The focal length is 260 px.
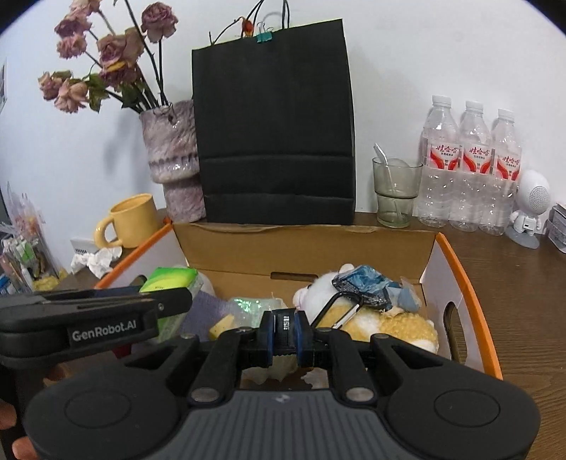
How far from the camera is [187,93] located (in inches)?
18.47

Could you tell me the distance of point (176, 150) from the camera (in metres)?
0.423

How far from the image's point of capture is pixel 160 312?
0.126m

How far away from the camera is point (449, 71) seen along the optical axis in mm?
300

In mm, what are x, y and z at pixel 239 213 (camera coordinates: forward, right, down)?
(444, -76, -71)

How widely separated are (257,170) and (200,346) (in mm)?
352

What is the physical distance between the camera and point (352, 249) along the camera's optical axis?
0.925 feet

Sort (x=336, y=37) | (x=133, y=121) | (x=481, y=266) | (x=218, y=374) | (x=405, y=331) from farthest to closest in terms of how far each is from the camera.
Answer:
(x=133, y=121), (x=481, y=266), (x=336, y=37), (x=405, y=331), (x=218, y=374)

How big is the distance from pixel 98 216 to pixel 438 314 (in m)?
1.038

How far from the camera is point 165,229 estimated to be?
0.317m

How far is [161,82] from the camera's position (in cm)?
34.6

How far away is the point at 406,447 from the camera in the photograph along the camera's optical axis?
3.7 centimetres

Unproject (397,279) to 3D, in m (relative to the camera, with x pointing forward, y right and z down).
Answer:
(0.287, 0.132, 0.028)

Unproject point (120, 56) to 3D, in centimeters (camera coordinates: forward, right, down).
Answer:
(25.8, -25.3, -30.6)

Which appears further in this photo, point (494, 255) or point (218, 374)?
point (494, 255)

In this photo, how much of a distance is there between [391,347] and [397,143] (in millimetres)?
436

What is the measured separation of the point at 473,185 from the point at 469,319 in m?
0.313

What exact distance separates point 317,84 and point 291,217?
210 millimetres

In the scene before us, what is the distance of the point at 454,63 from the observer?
0.287 m

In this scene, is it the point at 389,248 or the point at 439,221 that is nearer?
the point at 389,248

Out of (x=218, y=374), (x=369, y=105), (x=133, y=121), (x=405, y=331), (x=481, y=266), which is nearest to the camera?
(x=218, y=374)

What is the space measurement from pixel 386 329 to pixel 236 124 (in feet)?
1.165

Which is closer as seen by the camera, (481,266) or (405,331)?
(405,331)
